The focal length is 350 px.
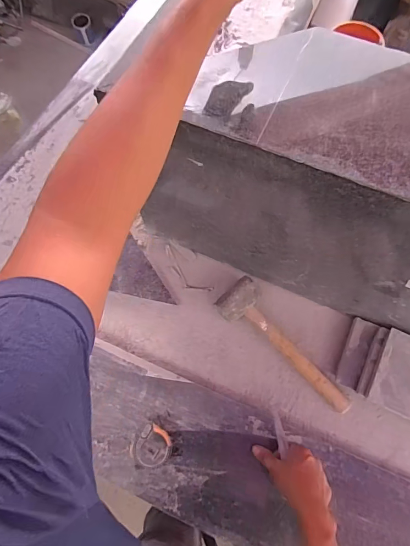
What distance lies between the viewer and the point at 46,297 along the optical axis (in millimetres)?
216

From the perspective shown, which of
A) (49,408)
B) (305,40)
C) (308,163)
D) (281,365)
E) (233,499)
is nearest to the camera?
(49,408)

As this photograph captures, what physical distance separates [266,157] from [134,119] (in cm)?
19.5

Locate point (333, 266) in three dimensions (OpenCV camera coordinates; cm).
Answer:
(22.0, -1.1, 59.8)

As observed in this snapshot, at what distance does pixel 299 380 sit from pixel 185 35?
640mm

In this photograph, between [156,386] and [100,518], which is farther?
[156,386]

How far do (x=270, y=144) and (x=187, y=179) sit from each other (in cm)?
17.0

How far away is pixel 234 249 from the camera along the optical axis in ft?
2.332

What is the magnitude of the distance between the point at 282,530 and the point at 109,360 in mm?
450

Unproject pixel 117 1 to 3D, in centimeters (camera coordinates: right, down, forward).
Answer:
(-51.7, -160.1, 206.5)

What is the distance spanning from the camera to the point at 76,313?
226 mm

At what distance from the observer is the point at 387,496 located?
2.099 feet

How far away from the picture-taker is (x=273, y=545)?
61.6 centimetres

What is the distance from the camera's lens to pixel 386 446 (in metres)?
0.683

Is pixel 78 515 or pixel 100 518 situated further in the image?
pixel 100 518

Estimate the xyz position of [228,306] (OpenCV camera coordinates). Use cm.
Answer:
(5.0, 7.1, 73.5)

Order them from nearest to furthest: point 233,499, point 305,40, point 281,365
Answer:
point 305,40 → point 233,499 → point 281,365

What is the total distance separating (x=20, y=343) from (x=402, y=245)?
17.77 inches

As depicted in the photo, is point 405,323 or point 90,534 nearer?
point 90,534

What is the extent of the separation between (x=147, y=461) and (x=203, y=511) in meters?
0.138

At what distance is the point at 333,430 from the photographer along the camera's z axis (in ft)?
2.314

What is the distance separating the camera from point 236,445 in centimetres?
67.2

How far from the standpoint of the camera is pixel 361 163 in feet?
1.318
